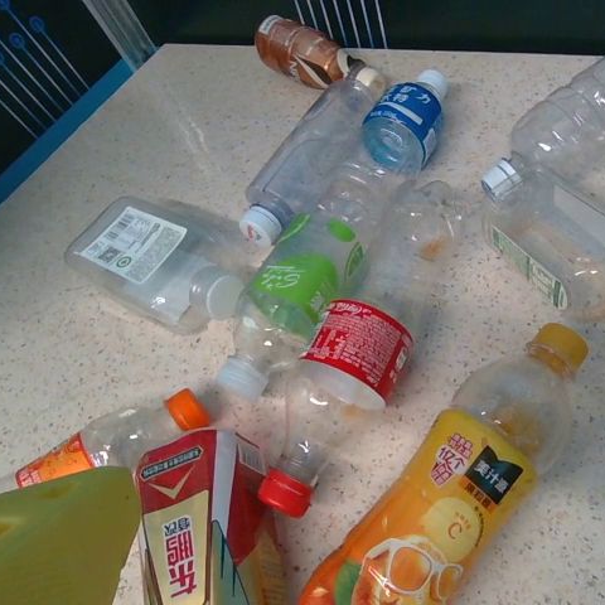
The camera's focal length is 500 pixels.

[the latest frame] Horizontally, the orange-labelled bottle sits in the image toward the right.
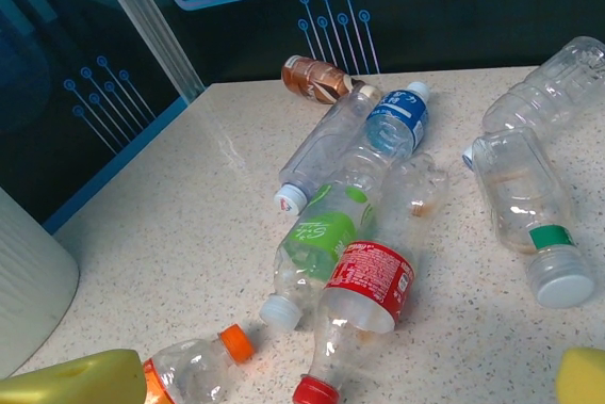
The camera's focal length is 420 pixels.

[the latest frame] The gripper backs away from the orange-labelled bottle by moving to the right.
